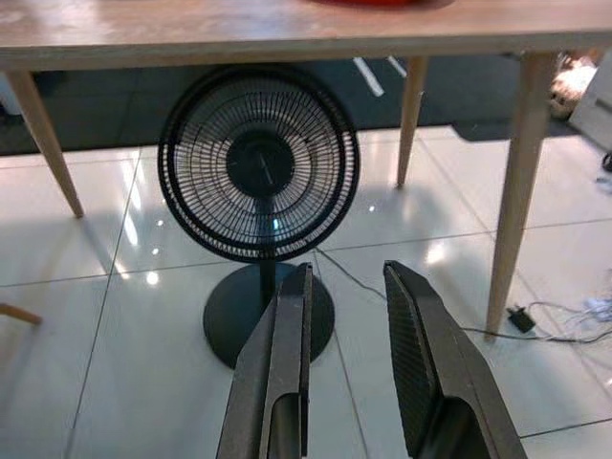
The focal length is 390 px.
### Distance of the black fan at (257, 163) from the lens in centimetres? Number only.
59.9

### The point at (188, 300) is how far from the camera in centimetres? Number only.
96.3

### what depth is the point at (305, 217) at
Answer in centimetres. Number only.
62.3

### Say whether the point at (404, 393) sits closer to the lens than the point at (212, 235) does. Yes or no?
yes

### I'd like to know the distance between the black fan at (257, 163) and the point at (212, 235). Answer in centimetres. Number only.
13.1

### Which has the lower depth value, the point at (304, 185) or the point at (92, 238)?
point at (304, 185)

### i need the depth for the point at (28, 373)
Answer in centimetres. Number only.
83.0

